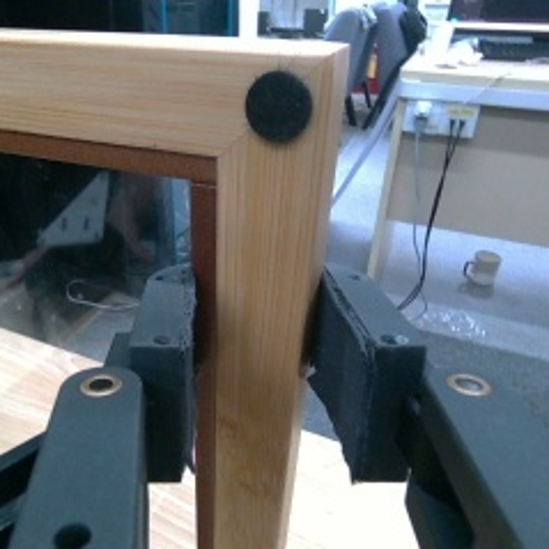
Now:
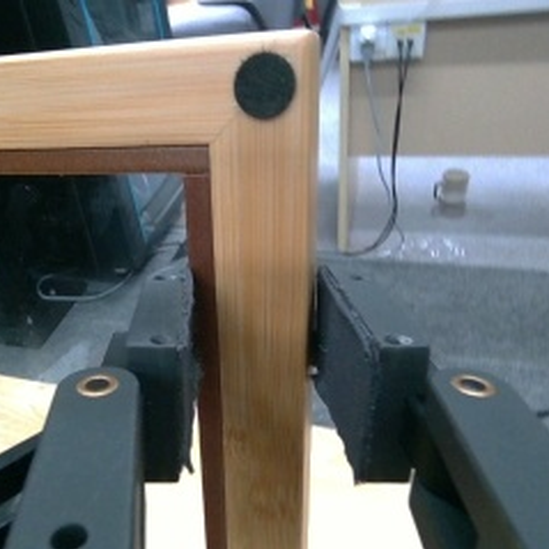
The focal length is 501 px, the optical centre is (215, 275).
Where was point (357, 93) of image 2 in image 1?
[403, 161]
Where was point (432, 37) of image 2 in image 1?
[484, 122]
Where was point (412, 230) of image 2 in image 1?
[436, 302]
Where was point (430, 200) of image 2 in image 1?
[459, 277]
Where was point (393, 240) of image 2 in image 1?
[416, 308]
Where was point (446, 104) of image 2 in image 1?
[488, 186]
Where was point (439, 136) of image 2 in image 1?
[477, 215]
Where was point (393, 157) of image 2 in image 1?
[429, 228]
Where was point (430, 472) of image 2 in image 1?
on the gripper
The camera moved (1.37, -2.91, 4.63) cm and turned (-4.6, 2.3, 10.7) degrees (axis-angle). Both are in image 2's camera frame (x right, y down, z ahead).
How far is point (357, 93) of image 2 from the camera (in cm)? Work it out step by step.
In image 1: (403, 161)
Lens distortion: small
Corrected for the turn = (403, 161) rotated by (4.6, -2.3, -10.7) degrees = (356, 88)
Shift in y = 88 - 93 = -5 px, too small to triangulate
Depth by eye ≈ 128.4 cm
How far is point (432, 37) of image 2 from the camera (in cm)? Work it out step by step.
In image 1: (484, 122)
Lens distortion: small
Corrected for the turn = (484, 122) rotated by (4.6, -2.3, -10.7) degrees = (430, 34)
Shift in y = 34 - 37 = -3 px, too small to triangulate
Depth by eye ≈ 116.3 cm
